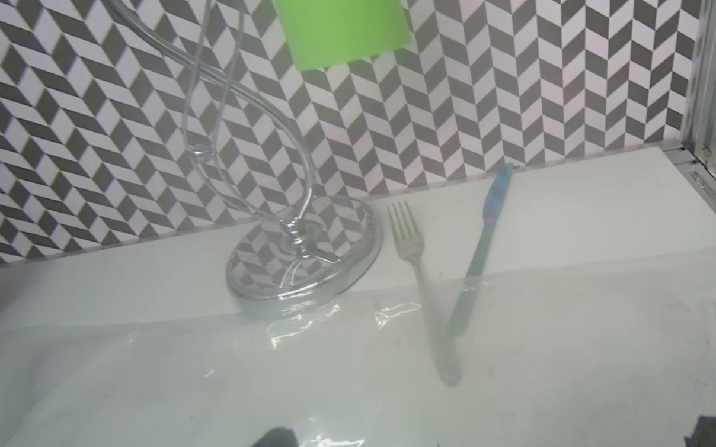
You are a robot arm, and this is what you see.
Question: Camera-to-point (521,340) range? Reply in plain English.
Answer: It's 27.1 centimetres away.

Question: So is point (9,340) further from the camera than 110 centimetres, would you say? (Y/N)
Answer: N

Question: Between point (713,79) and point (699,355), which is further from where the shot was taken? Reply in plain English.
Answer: That's point (713,79).

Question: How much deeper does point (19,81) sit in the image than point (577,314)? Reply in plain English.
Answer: Approximately 20.4 centimetres.

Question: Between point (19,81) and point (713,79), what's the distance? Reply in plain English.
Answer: 69.8 centimetres

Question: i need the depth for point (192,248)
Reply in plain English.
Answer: 48.6 centimetres.

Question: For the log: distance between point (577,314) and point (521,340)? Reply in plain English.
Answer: approx 4.7 centimetres

